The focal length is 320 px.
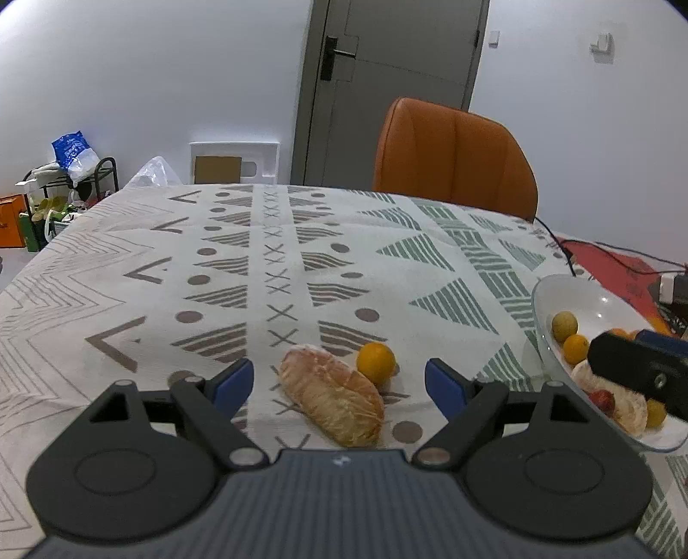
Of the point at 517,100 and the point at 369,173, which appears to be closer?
the point at 517,100

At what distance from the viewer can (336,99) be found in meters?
1.372

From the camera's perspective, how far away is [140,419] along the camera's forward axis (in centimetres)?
6.5

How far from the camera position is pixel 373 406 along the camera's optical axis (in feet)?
0.517

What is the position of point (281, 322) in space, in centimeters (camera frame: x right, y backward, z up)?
(-3.9, -20.7, -2.3)

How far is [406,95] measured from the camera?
4.557 feet

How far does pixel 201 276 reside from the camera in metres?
0.240

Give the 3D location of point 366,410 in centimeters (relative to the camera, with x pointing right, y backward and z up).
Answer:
(1.3, -15.6, -6.3)

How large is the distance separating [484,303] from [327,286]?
0.470 ft

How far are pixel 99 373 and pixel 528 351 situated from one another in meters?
0.311

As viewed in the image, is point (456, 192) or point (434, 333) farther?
point (456, 192)

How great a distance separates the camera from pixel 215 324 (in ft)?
0.643

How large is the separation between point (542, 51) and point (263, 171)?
1.442 m

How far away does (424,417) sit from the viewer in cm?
17.0

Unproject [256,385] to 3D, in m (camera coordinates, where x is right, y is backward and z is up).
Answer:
(-0.048, -0.174, -0.057)

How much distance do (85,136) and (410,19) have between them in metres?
1.821

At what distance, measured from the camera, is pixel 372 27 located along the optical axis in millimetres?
1157

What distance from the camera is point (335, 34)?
1.163 meters

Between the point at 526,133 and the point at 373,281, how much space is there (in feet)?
4.119

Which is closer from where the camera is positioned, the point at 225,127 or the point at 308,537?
the point at 308,537

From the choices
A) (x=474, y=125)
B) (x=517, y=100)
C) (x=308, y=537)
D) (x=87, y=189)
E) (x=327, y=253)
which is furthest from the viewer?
(x=87, y=189)

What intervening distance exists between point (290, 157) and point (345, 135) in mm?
302

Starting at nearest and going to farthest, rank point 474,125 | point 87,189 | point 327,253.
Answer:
1. point 327,253
2. point 474,125
3. point 87,189
